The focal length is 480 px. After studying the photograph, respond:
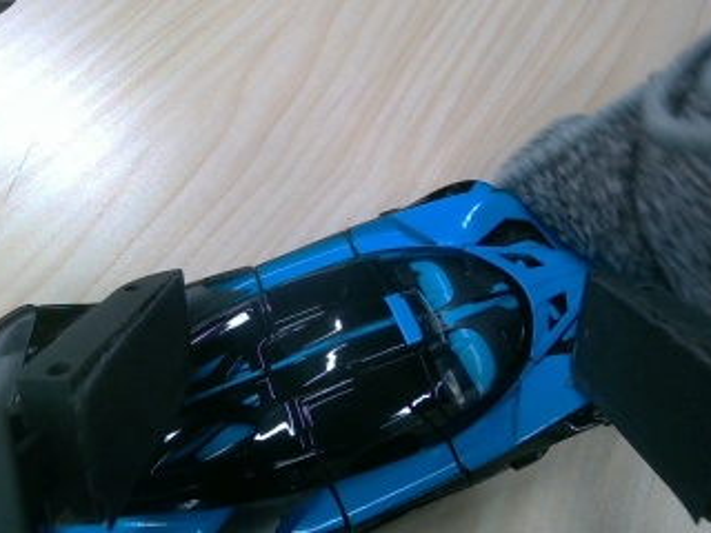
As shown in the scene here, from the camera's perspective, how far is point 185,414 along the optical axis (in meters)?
0.09

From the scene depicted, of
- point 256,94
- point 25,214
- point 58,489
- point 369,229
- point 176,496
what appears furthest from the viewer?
point 256,94

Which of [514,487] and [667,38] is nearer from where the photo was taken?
[514,487]

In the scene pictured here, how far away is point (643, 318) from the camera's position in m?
0.07

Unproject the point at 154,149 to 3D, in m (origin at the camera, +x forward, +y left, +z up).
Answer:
(0.166, 0.071, 0.041)

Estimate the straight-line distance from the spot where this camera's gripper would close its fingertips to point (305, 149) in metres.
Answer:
0.07

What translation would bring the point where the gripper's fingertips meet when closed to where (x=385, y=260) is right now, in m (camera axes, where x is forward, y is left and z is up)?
(-0.010, -0.001, 0.009)

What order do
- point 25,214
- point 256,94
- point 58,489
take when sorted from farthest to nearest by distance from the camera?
point 256,94
point 25,214
point 58,489

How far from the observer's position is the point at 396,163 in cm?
16.5

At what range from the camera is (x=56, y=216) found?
15.2 cm

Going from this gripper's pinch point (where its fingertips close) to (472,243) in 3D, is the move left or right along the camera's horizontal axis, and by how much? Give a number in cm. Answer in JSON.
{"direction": "right", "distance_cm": 2.1}

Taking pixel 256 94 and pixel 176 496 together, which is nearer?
pixel 176 496

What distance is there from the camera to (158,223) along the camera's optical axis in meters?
0.15

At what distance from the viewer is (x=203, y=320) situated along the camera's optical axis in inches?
3.75

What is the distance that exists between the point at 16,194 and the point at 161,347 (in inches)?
4.69

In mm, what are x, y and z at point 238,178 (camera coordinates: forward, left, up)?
(161, 39, 30)

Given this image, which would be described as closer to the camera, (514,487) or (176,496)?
(176,496)

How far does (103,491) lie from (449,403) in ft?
0.19

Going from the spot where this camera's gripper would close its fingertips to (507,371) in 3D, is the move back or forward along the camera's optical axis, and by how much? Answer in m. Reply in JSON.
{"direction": "back", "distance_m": 0.020}

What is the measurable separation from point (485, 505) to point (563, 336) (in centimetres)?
4.6

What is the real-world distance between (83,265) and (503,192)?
123 millimetres

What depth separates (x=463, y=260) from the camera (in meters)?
0.10

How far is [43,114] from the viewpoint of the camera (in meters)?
0.17

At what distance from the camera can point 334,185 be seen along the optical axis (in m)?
0.16

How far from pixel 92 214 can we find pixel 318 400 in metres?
0.11

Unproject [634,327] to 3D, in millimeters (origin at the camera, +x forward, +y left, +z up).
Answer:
(77, -44, -10)

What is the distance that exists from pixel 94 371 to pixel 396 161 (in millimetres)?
125
